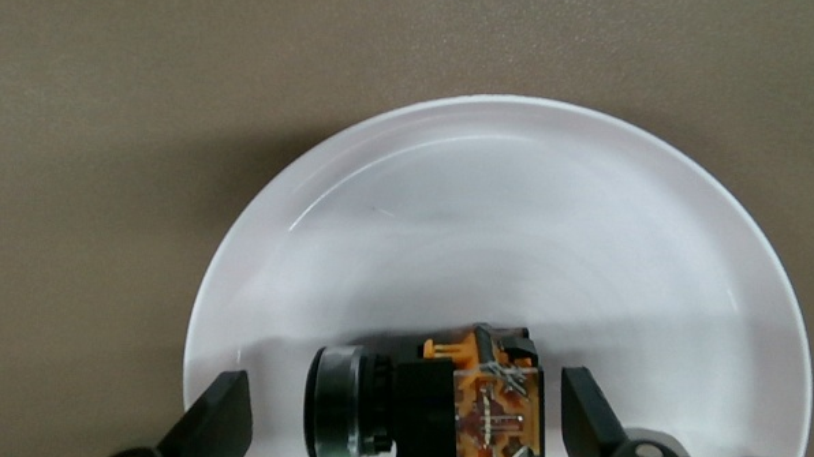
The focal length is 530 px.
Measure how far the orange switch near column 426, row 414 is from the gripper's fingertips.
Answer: Something like 0.017 m.
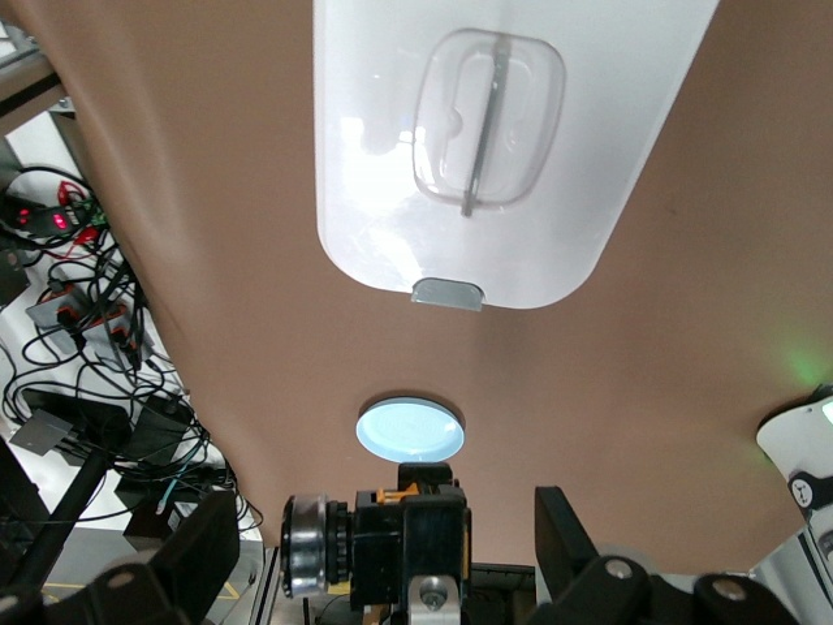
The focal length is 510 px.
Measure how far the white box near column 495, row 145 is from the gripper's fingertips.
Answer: Something like 0.274 m.
